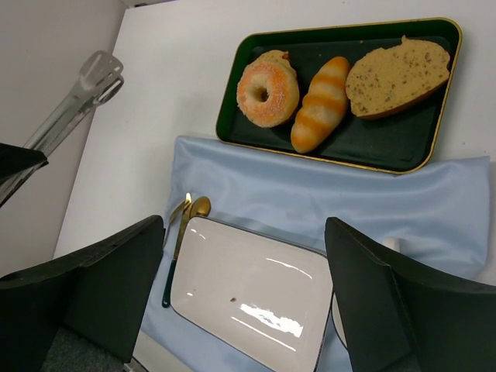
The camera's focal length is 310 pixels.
- how far away is the dark green tray near (395,143) from the round orange-tan bagel near (267,94)
(in cm) Roughly is fine. Leave out the unit.
= 18
- The round orange-tan bagel near (267,94) less wide than 16 cm? True or false?
= True.
- Estimate the distance that separates the brown bread slice near (391,79) and the plate near (257,291). (in cm) Roughly is fine. Leave out the unit.
= 31
